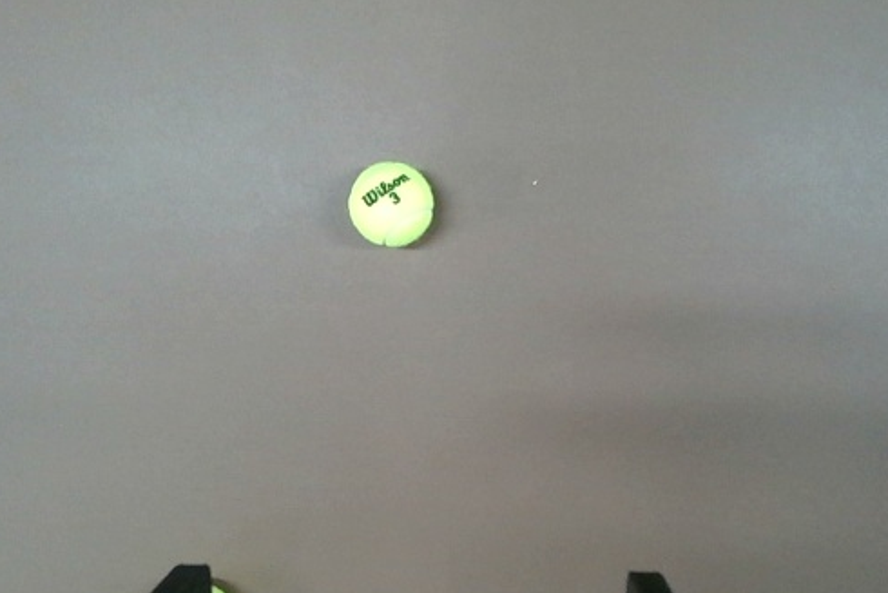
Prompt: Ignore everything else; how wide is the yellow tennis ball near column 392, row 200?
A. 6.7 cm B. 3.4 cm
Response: A

